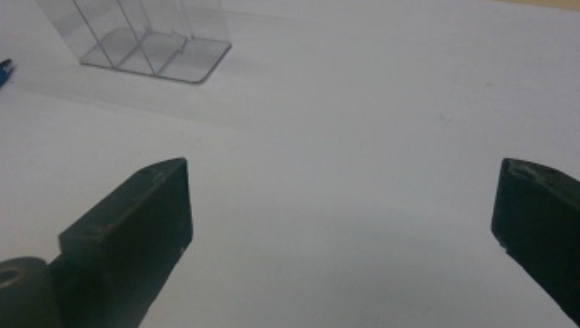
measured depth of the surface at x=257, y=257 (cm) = 19
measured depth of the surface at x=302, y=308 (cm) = 18
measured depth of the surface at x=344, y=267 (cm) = 19
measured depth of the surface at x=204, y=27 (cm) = 27
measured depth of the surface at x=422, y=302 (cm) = 17
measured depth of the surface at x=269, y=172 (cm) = 23
